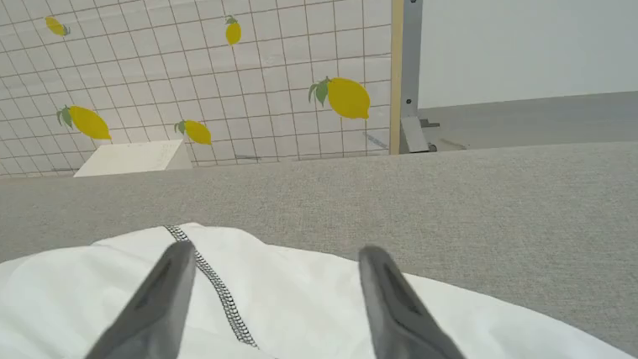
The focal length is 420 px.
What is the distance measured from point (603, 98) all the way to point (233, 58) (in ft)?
2.765

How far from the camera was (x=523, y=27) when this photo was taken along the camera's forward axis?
958 millimetres

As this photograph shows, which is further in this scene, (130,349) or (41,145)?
(41,145)

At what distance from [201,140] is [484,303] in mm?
819

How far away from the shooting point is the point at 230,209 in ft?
1.065

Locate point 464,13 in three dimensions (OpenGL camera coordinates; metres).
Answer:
(0.300, 0.346, -0.946)

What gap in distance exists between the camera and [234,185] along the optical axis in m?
0.361

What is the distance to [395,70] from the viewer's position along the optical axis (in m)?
0.823

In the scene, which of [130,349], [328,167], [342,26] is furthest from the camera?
[342,26]

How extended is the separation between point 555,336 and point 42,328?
9.41 inches

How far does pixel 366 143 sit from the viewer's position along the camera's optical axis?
0.913m

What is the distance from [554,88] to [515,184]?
0.837m

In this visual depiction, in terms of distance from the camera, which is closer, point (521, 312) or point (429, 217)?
point (521, 312)

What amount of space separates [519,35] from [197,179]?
853 millimetres

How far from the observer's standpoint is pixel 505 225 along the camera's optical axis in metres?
0.279

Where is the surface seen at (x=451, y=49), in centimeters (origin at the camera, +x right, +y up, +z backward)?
(28.9, 28.6, -98.9)

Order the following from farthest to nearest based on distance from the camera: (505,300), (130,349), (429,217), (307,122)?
(307,122) > (429,217) > (505,300) > (130,349)

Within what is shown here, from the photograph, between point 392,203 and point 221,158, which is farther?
point 221,158

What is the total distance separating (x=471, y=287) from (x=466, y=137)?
92.5cm

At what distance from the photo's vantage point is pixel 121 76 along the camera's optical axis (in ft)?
2.800

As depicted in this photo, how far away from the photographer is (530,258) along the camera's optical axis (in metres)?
0.252

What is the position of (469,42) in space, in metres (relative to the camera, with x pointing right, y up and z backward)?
(0.323, 0.296, -0.980)

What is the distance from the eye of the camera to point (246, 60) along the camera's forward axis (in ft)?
2.704
